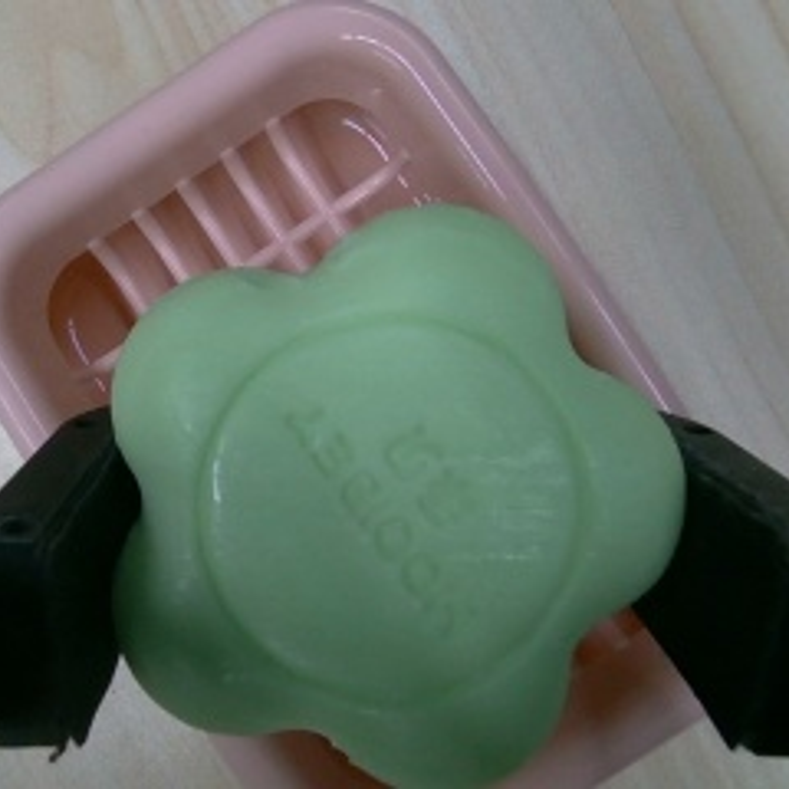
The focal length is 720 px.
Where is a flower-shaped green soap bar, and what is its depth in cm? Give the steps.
Position in the image: (412, 481)
Edges: (147, 501), (683, 492)
Apparent size = √((683 - 147)² + (501 - 492)²) = 536 px
Real size ≈ 5.7 cm
Distance from the camera = focal length × real size / apparent size = 720 × 5.7 / 536 = 7.7 cm
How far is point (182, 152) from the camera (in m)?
0.108
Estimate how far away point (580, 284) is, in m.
0.105
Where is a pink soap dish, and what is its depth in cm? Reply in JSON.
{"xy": [320, 129], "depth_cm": 11.3}
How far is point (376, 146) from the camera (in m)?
0.113
